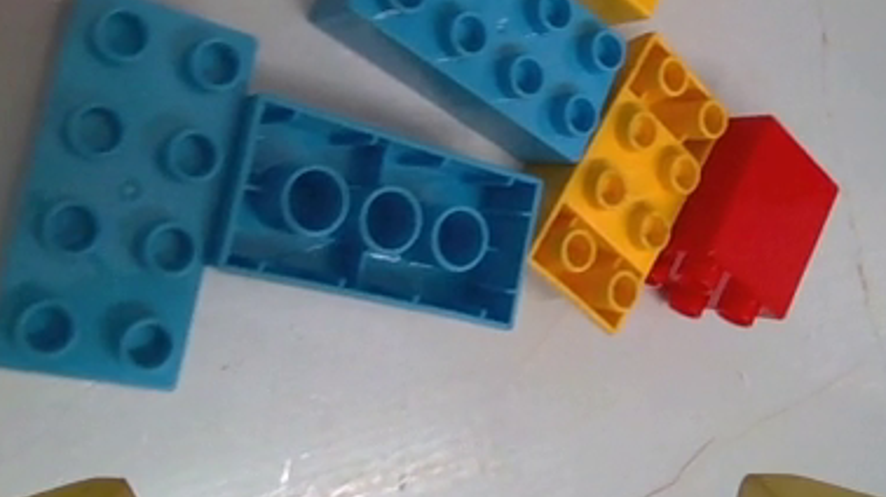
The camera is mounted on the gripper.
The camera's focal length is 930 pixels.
**Suppose a fan blew on the blue brick at [120, 207] from the side that faces away from the centre of the picture. Which way would it get pushed, left or right?**
right

**Would turning the camera left swing it toward or away from the blue brick at [120, 207]?**
toward

